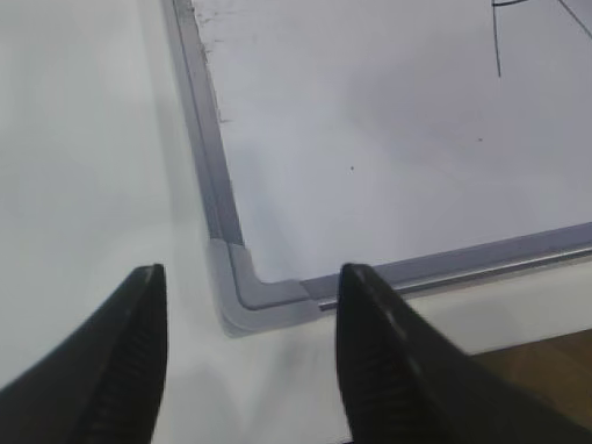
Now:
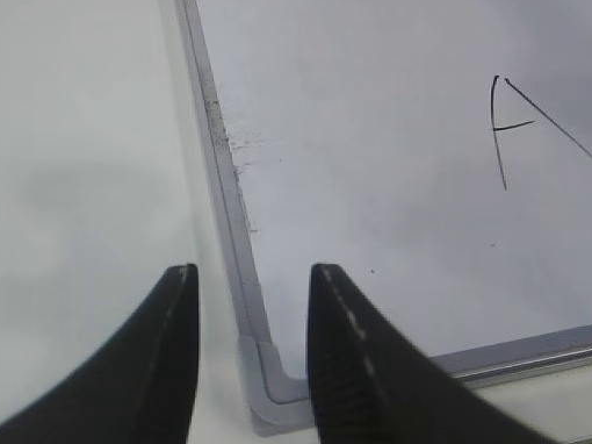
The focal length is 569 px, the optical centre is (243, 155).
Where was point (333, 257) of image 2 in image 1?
[311, 152]
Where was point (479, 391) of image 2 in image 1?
[453, 290]
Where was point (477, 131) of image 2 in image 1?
[474, 7]
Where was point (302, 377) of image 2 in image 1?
[275, 280]
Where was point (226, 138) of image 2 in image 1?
[192, 8]
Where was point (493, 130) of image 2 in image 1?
[492, 6]
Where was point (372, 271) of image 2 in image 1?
[351, 167]
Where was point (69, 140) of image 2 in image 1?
[2, 3]
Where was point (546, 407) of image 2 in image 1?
[516, 306]
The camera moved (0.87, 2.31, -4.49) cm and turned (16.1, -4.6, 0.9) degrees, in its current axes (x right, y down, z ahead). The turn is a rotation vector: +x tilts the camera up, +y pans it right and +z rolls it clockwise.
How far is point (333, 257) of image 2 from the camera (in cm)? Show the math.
Match in image 1: (311, 152)
Lens distortion: small
Without the rotation = (311, 152) rotated by (-16.1, 4.6, -0.9) degrees = (363, 316)
Parallax in y = 316 - 257 = 59 px
Pixels from centre = 316 - 155 = 161 px
Depth = (focal length * move down - pixels from centre * move ahead) / parallax = (569 * 2.31 - 161 * (-4.49)) / 59 = (1314.39 - (-722.89)) / 59 = 2037.28 / 59 = 34.5 cm
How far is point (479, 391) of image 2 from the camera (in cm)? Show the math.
Match in image 1: (453, 290)
Lens distortion: small
Without the rotation = (453, 290) rotated by (-16.1, 4.6, -0.9) degrees = (540, 481)
Parallax in y = 481 - 391 = 90 px
Pixels from centre = 481 - 155 = 326 px
Depth = (focal length * move down - pixels from centre * move ahead) / parallax = (569 * 2.31 - 326 * (-4.49)) / 90 = (1314.39 - (-1463.74)) / 90 = 2778.13 / 90 = 30.9 cm
